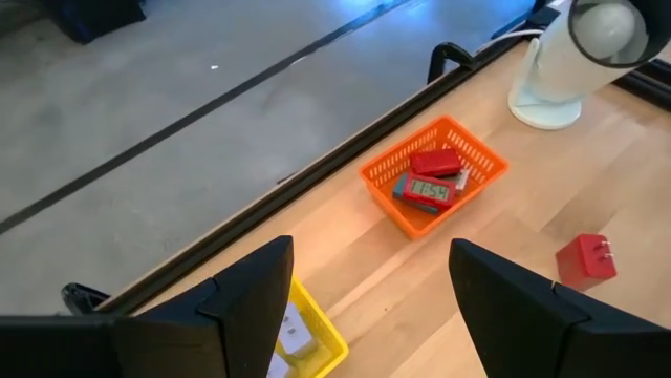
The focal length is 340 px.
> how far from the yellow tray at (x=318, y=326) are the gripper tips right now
11.0 in from the fingertips.
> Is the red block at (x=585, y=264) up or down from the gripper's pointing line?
To aim directly at the red block at (x=585, y=264), the end effector must shift, in its own frame, down.
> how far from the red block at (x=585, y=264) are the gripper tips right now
13.6 in from the fingertips.
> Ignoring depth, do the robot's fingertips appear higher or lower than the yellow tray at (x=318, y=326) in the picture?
The robot's fingertips are higher in the picture.
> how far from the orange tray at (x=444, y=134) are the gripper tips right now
15.8 in from the fingertips.
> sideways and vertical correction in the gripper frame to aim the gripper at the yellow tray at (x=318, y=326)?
The gripper should go 1.3 in left and 7.9 in down.
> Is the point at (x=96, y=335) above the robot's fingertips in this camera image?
No.
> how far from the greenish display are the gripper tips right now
13.3 in from the fingertips.
